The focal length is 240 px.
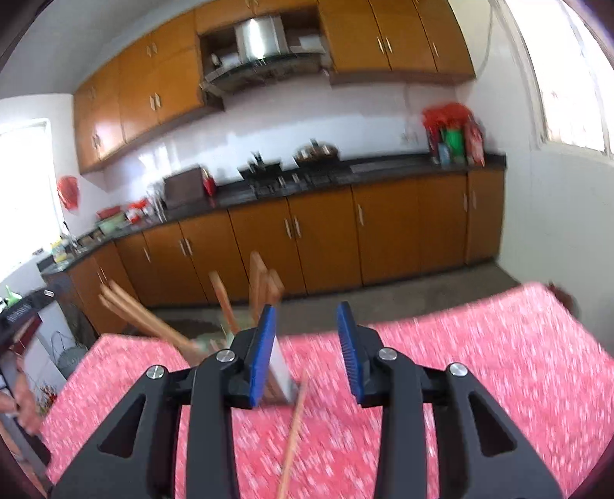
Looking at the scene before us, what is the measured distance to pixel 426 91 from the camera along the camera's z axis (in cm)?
151.9

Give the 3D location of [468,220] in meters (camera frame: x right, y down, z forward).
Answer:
(1.103, -0.197, 1.358)

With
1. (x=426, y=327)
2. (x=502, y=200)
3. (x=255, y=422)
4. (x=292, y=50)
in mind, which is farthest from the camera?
(x=502, y=200)

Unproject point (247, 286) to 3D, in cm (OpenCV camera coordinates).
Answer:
(-41.5, 25.8, 161.9)

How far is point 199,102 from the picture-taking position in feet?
4.296

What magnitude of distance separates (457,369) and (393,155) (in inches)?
77.91

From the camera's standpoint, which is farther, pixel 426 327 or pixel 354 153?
pixel 354 153

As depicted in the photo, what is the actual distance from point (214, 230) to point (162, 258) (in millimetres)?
528

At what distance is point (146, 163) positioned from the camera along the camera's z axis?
1.839m

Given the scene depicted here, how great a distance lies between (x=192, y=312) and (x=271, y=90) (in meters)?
1.888

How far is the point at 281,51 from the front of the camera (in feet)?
3.644

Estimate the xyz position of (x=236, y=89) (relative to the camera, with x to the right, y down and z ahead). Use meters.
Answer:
(-0.545, -1.234, 1.481)

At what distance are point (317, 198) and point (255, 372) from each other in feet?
4.373

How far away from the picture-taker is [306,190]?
4.423 ft

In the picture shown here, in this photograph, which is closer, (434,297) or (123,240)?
(434,297)

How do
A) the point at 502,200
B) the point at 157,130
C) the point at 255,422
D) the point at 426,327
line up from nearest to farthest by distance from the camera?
the point at 255,422 → the point at 426,327 → the point at 502,200 → the point at 157,130

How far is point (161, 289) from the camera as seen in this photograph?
1679 millimetres

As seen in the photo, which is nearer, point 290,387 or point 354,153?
point 290,387

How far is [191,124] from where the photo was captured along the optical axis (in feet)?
5.601

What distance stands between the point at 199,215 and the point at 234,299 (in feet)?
2.155

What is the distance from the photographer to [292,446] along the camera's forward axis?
23.8 cm

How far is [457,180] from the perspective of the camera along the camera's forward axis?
49.72 inches

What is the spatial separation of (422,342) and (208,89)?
1824 millimetres
